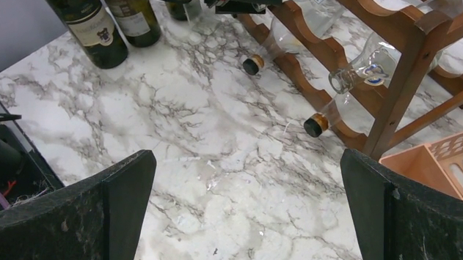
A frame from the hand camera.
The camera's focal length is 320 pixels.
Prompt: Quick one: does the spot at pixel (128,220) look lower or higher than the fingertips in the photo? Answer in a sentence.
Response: In the photo, the spot at pixel (128,220) appears lower than the fingertips.

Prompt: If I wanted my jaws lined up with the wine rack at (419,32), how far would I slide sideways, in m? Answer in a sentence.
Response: The sideways correction needed to align the end effector with the wine rack at (419,32) is 0.132 meters to the right.

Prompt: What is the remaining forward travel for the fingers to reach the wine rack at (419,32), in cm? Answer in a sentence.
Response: In the gripper's forward direction, the gap from the tips to the wine rack at (419,32) measures 13.1 centimeters.

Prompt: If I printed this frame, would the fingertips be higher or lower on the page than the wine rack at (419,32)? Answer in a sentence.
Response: In the frame, the fingertips appear lower than the wine rack at (419,32).

